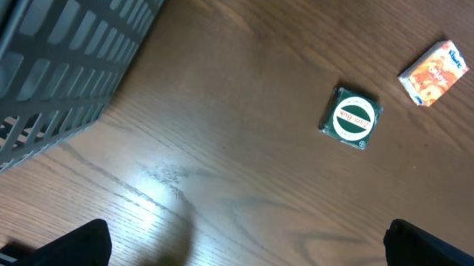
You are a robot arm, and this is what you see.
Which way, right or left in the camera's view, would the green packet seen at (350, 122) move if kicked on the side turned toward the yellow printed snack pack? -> left
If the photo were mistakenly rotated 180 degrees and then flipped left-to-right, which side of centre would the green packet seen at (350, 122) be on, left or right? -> right
